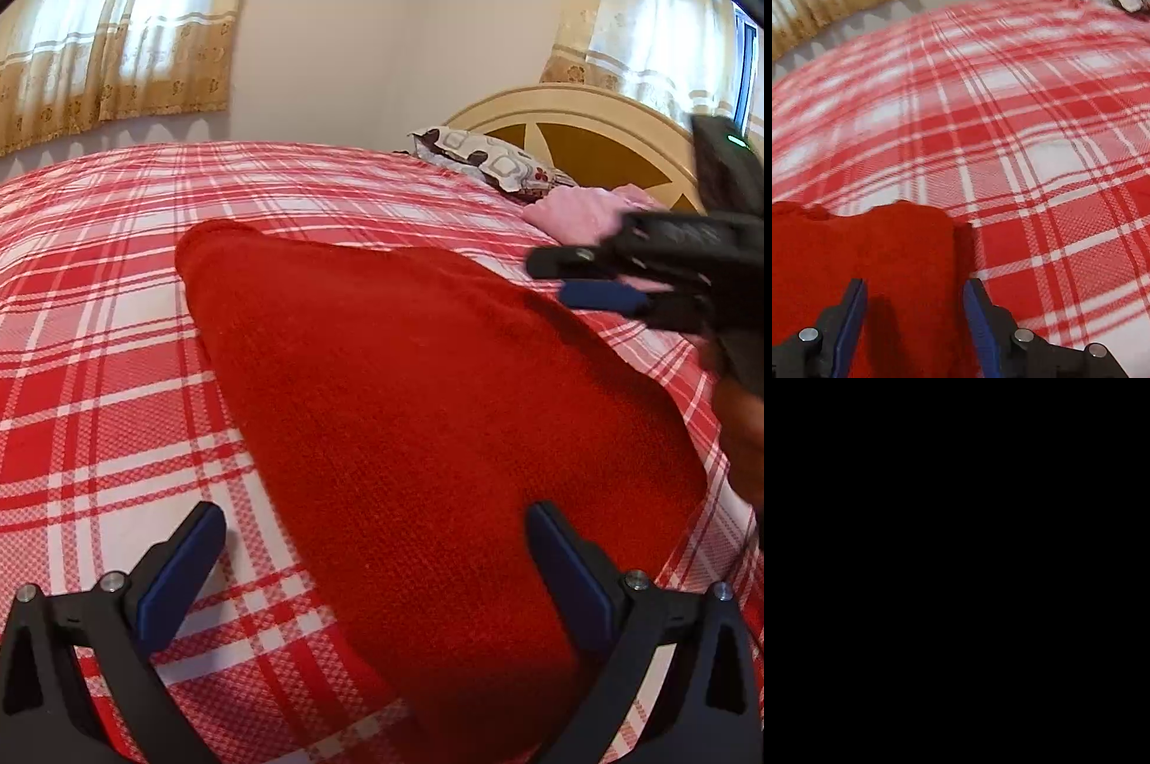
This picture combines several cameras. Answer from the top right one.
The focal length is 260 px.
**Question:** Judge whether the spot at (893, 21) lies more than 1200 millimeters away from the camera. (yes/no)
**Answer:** yes

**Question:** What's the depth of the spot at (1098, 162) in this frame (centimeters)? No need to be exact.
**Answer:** 21 centimeters

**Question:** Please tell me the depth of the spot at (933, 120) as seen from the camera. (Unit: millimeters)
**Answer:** 307 millimeters

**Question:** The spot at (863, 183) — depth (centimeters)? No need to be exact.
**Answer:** 26 centimeters

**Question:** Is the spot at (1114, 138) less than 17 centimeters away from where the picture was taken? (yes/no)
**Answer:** no

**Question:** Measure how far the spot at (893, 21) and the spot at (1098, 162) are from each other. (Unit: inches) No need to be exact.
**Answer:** 73 inches

